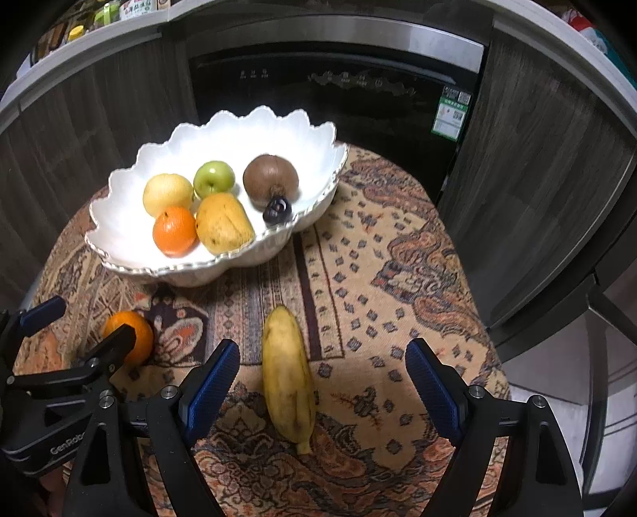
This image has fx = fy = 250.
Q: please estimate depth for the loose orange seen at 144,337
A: 148 mm
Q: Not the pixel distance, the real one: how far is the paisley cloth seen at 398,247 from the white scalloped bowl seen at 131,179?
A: 331 mm
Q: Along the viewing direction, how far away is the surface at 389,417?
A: 141 mm
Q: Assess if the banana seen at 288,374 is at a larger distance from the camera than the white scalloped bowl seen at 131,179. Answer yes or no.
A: no
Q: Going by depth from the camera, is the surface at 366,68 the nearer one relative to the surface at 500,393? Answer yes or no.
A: no
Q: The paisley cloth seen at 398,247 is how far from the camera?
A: 228 mm
